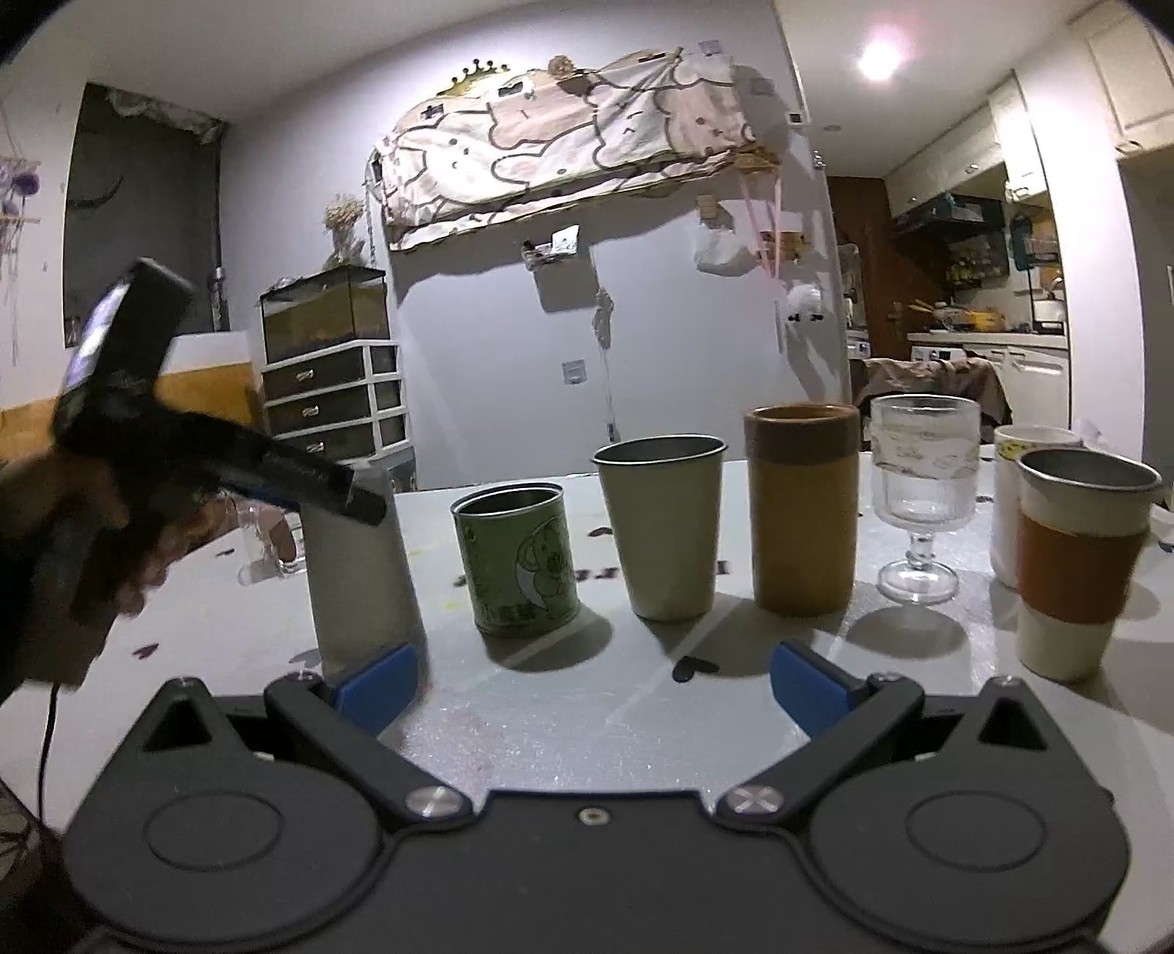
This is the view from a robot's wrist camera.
Operator: Before the grasp: does the green tin fit within a 4 centimetres grip aperture?
Robot: nope
Operator: Let me know the depth of the green tin. (in cm)
Robot: 33.0
